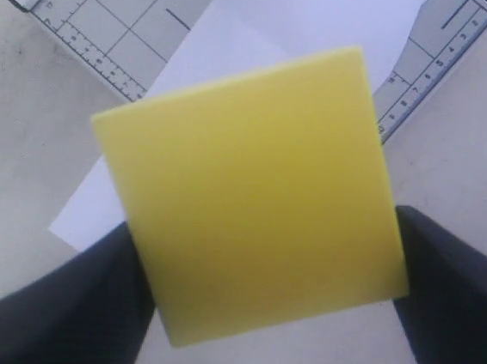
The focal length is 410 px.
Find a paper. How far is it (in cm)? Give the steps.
Location: (251, 175)
Endpoints: (130, 227), (385, 169)
Size in pixels = √((385 - 130)² + (227 - 169)²) = 262 px
True size ≈ 6.4 cm
Depth = focal length × true size / size in pixels = 410 × 6.4 / 262 = 10.0 cm
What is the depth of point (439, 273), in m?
0.091
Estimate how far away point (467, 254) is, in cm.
9.1
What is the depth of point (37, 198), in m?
0.269
